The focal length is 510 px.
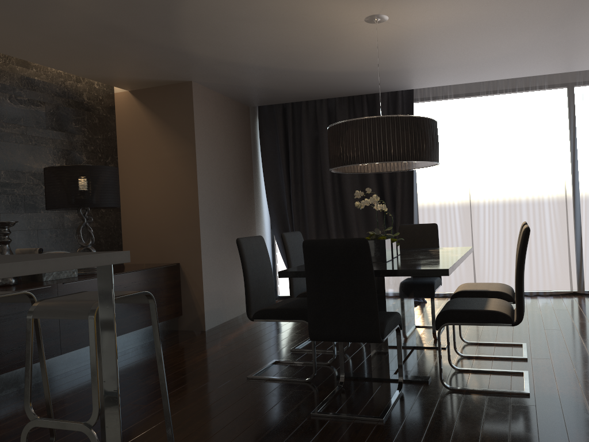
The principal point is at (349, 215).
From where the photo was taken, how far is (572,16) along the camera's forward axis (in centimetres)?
384

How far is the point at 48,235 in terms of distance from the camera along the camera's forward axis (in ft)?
14.8

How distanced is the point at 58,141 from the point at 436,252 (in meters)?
3.58

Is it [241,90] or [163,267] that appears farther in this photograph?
[241,90]

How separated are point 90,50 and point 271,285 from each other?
2374mm

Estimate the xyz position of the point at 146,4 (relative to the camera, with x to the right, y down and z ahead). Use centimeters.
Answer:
(-131, -136, 325)

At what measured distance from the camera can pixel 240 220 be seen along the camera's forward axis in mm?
5948

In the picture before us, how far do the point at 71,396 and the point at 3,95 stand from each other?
2.57 meters

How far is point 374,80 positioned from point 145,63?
226 centimetres

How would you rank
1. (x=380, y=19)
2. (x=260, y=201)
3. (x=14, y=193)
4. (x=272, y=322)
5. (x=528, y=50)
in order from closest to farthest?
(x=380, y=19) → (x=14, y=193) → (x=528, y=50) → (x=272, y=322) → (x=260, y=201)

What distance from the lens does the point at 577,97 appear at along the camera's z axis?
19.3 ft

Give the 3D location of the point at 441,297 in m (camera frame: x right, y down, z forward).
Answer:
(1.14, 1.01, 6.30)

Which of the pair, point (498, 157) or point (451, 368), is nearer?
point (451, 368)

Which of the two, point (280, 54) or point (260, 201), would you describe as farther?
point (260, 201)

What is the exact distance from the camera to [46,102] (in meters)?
4.57

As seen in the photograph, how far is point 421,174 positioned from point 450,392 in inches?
144

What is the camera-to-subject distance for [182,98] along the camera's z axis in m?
5.09

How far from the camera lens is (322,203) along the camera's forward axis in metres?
6.43

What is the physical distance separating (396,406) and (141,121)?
399 cm

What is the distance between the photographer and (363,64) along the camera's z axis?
4.80 meters

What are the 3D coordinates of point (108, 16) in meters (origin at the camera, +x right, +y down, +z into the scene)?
(-1.63, -1.34, 3.41)

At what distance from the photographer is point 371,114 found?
20.7 feet

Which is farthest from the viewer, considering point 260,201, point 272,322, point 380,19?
point 260,201
